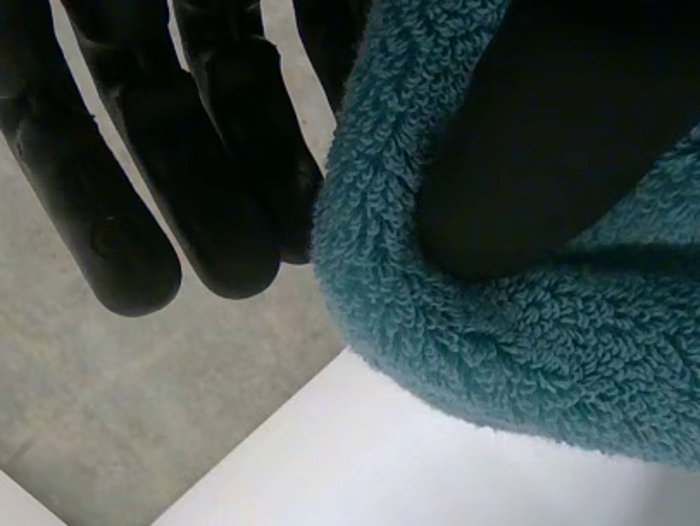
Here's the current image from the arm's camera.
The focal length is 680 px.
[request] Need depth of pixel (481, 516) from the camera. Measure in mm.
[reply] The camera is 331 mm from pixel (481, 516).
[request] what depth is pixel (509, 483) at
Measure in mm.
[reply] The camera is 340 mm from pixel (509, 483).
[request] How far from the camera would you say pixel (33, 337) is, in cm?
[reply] It's 57.9 cm away.
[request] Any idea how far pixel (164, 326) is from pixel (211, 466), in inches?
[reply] Roughly 5.7 in.
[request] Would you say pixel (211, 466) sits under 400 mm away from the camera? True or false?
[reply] false
